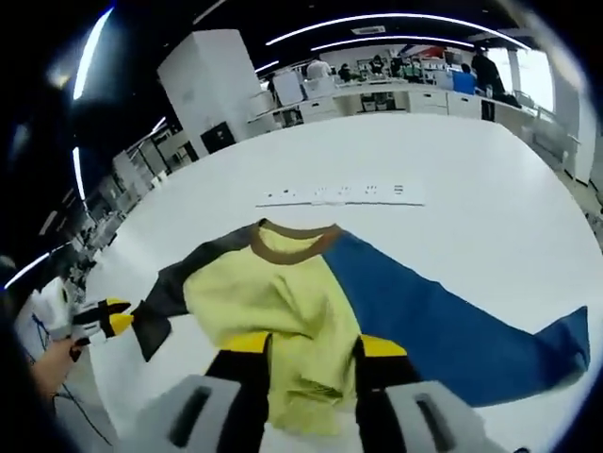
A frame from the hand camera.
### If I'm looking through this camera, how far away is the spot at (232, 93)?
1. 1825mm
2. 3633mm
1

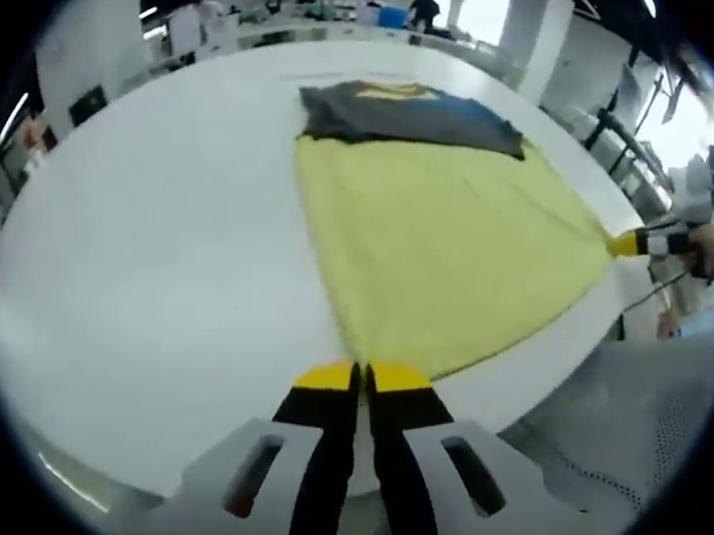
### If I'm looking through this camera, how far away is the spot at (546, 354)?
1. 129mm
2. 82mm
1

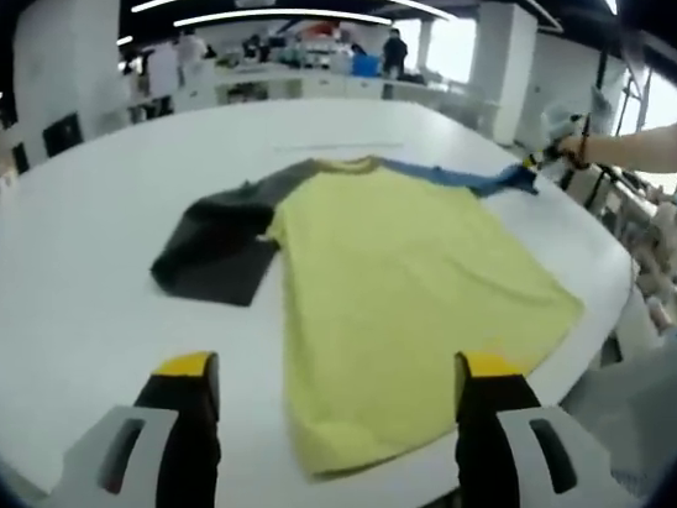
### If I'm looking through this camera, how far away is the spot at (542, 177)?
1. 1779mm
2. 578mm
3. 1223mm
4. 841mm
2

